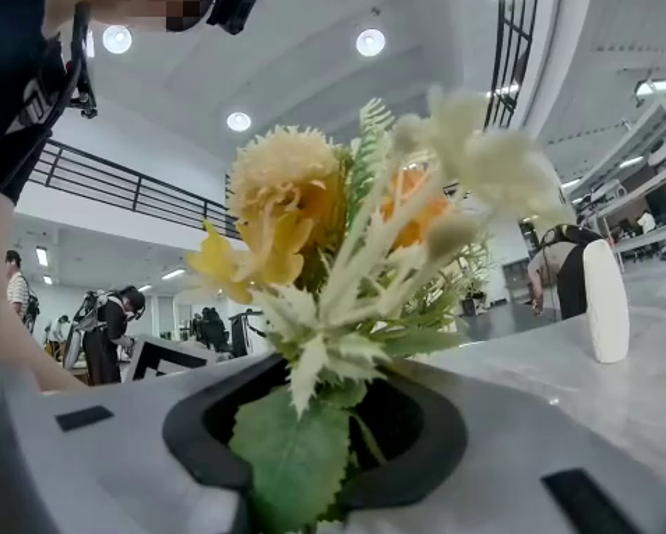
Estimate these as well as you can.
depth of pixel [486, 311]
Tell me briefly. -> 4.26 m, roughly.
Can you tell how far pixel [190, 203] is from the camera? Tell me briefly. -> That's 3.62 m.
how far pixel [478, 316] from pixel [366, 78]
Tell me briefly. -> About 5.87 m apart.
